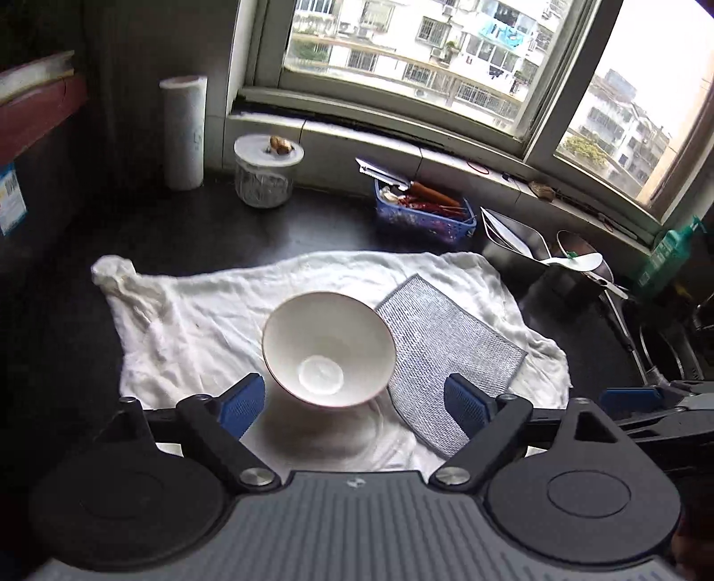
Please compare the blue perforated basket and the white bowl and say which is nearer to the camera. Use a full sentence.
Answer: From the camera's viewpoint, the closer of the blue perforated basket and the white bowl is the white bowl.
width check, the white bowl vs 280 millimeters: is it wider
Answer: no
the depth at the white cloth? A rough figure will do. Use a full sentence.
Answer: As far as I can tell, the white cloth is 307 millimeters from the camera.
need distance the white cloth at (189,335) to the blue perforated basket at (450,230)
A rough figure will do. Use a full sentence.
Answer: The distance of the white cloth at (189,335) from the blue perforated basket at (450,230) is about 393 millimeters.
